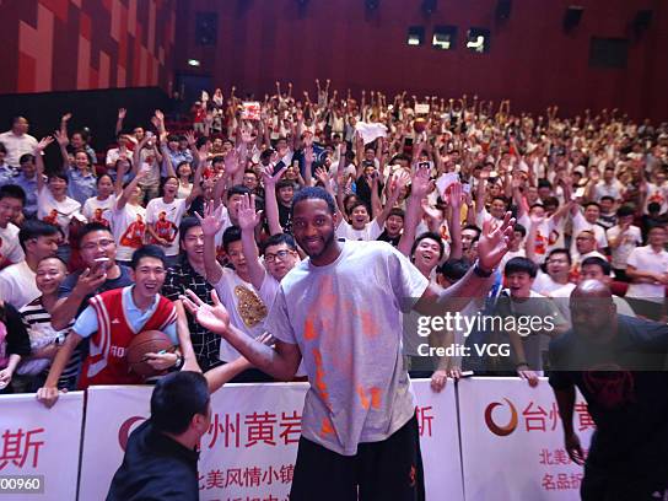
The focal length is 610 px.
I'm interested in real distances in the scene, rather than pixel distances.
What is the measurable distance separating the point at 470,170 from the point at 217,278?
708 cm

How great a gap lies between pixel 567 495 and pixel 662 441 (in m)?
0.99

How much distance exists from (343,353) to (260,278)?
1.12m

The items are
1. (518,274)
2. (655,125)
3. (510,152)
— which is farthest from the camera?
(655,125)

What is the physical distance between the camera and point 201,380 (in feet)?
7.68

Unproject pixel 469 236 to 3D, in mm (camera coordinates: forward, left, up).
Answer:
(5017, -1120, 116)

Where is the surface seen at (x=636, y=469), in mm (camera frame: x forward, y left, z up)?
(2445, -1218, -882)

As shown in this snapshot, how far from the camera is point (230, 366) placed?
283cm

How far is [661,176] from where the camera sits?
9638 millimetres

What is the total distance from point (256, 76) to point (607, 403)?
1739 cm

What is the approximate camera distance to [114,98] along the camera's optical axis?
12.1m

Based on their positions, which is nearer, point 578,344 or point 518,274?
point 578,344

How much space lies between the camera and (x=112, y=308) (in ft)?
9.49

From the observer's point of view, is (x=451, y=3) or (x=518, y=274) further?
(x=451, y=3)

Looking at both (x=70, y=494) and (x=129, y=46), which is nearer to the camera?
(x=70, y=494)

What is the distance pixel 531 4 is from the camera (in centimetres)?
1861

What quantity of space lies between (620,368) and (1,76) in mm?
7782

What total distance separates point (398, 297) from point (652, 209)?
7.27 metres

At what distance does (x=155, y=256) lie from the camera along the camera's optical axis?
9.99ft

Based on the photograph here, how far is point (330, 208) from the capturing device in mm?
2248

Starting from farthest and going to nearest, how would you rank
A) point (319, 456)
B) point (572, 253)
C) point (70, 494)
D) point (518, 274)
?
1. point (572, 253)
2. point (518, 274)
3. point (70, 494)
4. point (319, 456)

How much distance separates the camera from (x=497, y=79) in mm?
18693

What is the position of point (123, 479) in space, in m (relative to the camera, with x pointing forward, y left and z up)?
(2.13, 0.74, -0.80)
